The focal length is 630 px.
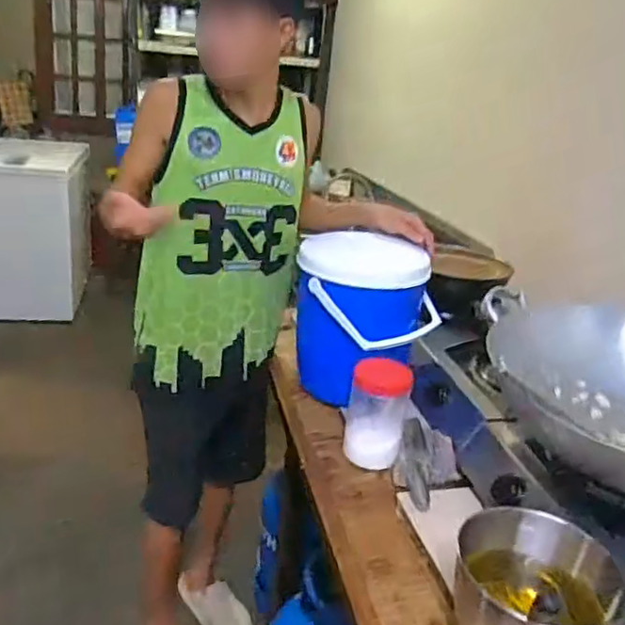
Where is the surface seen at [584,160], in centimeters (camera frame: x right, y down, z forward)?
(87.4, -48.9, 202.7)

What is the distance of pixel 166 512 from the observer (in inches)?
52.93

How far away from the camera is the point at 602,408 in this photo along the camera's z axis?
113.1cm

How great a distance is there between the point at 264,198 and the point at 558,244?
1.257 metres

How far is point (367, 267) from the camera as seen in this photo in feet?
4.199

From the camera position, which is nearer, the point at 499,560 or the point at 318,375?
the point at 499,560

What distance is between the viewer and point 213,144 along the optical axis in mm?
1229

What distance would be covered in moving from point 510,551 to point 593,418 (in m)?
0.387

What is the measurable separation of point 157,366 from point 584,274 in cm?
141.8

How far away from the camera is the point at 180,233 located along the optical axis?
1.248m

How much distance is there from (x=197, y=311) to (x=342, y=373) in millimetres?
331

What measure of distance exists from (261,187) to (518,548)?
0.823 meters

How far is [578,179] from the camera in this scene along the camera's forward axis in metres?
2.049

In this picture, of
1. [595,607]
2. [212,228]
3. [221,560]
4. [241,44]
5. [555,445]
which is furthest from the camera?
[221,560]

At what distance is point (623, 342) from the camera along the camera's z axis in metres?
1.160

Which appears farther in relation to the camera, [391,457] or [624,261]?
[624,261]

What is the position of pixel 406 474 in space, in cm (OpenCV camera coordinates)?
(16.1, 28.0, 109.5)

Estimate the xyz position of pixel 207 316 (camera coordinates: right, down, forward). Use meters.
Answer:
(-0.222, 0.008, 1.317)

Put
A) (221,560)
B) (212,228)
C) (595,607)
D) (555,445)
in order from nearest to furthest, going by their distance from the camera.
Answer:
1. (595,607)
2. (555,445)
3. (212,228)
4. (221,560)

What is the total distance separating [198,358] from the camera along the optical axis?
1.332 metres

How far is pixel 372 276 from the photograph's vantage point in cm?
128.2

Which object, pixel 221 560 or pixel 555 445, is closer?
pixel 555 445

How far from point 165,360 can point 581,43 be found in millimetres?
1639
